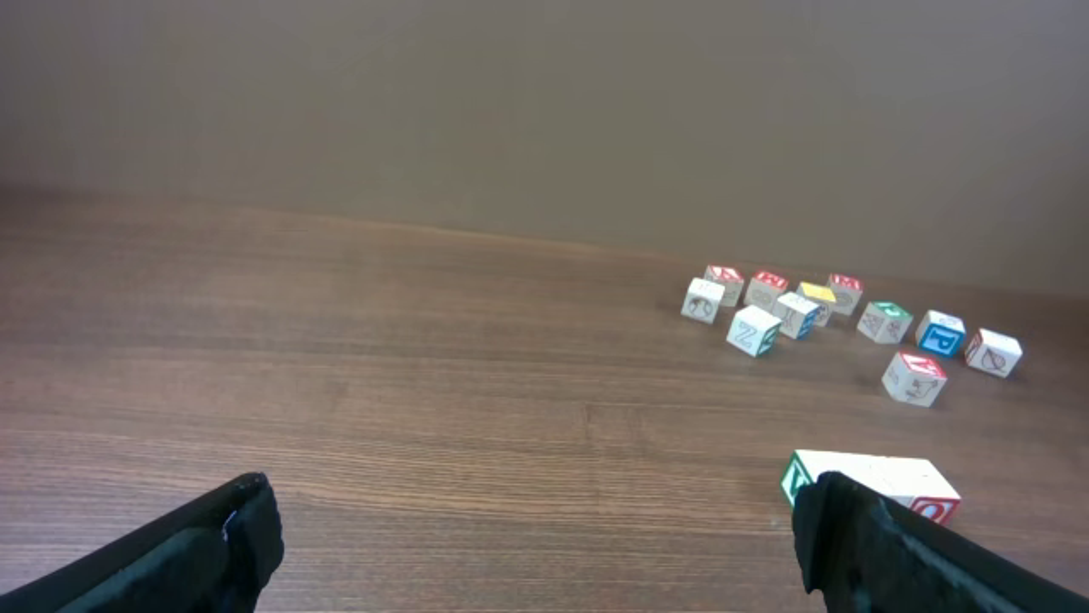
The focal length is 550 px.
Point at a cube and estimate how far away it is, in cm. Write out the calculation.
Pixel: (754, 329)
Edge pixels: (742, 350), (764, 311)
Size in the image = sqrt((764 - 742)^2 + (350 - 311)^2) = 45 px
True size ≈ 3.8 cm
Distance = focal length * true size / size in the image = 550 * 3.8 / 45 = 46.4 cm
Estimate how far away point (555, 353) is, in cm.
43.9
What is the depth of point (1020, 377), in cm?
51.1
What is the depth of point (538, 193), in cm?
60.7
